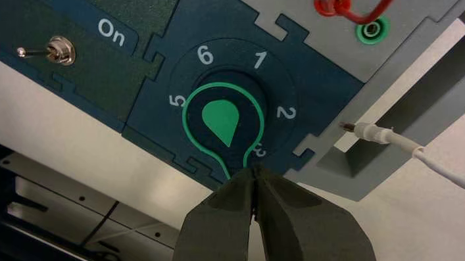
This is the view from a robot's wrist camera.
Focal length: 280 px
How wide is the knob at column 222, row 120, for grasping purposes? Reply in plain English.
The physical width of the knob at column 222, row 120 comes out to 0.045 m.
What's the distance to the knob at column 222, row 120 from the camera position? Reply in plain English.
The camera depth at the knob at column 222, row 120 is 0.138 m.
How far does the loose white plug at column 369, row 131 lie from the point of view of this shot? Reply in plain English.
Relative to the camera, the loose white plug at column 369, row 131 sits at a depth of 0.122 m.
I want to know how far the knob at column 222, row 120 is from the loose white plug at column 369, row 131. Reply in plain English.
The knob at column 222, row 120 and the loose white plug at column 369, row 131 sit about 0.068 m from each other.
